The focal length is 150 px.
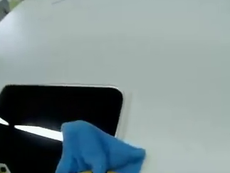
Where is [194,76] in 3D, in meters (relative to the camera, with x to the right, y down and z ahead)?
(0.098, -0.014, 0.166)

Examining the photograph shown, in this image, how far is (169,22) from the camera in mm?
238

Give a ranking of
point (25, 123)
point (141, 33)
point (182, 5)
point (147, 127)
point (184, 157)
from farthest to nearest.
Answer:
point (182, 5) > point (141, 33) > point (25, 123) > point (147, 127) > point (184, 157)

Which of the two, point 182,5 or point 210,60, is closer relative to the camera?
point 210,60

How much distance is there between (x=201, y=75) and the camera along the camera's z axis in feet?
0.54

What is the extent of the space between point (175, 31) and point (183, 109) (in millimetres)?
138

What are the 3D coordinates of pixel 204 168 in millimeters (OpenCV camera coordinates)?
(88, 72, 107)

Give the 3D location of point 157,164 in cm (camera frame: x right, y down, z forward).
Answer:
(4.1, 6.9, 12.0)

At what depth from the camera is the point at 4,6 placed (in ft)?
10.78

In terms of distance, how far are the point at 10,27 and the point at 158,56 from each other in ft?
1.87

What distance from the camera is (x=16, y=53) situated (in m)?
0.29

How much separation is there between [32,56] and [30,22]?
0.22 meters

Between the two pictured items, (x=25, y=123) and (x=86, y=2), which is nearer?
(x=25, y=123)

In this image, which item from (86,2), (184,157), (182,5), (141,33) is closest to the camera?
(184,157)

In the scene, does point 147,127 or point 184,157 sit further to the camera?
point 147,127

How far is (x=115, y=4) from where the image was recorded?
12.43 inches

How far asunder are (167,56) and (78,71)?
12.5 cm

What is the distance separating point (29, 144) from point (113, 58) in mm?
157

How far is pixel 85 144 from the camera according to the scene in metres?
0.11

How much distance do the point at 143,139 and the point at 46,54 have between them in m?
0.22

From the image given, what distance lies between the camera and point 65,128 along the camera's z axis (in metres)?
0.12

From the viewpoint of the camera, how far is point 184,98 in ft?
0.50

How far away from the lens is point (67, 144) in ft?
0.37
